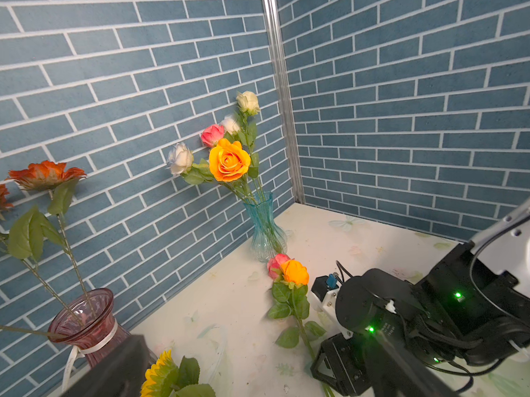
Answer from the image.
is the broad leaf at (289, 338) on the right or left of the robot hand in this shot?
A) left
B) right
B
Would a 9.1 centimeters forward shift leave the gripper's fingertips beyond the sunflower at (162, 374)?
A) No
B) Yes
A
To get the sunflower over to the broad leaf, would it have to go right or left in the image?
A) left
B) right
B
